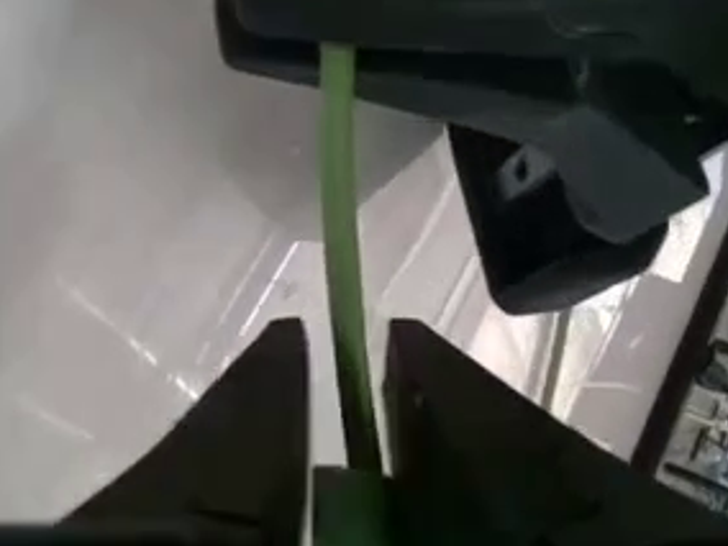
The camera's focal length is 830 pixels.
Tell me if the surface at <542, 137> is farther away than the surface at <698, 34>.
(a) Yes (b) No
(a)
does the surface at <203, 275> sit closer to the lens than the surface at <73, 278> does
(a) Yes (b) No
(b)
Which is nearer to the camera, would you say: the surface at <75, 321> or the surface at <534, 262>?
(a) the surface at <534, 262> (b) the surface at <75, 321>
(b)
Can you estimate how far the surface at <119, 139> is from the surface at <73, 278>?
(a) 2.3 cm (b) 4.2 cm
(a)
